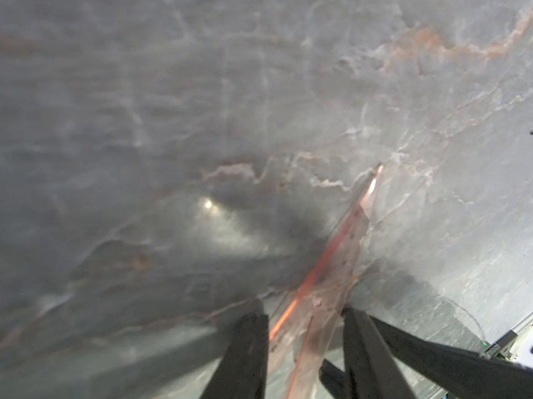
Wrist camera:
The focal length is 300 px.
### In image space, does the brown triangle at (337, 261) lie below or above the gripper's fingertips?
Above.

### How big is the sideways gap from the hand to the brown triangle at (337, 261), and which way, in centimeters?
Right 1.4 cm.

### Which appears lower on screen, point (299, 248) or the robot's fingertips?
The robot's fingertips.

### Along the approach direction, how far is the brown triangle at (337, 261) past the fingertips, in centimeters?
1.9 cm.

